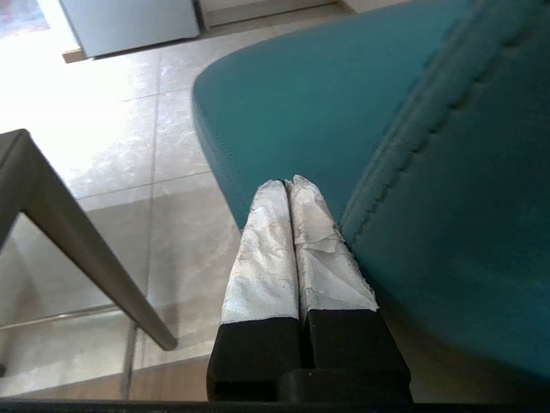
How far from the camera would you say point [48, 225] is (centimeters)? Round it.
Around 43cm
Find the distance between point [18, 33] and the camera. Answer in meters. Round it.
Around 2.40m
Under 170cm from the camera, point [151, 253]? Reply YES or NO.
YES
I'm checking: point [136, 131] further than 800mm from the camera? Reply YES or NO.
YES
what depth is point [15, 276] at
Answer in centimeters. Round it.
Around 97cm
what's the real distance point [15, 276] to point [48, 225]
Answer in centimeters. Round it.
Around 72cm
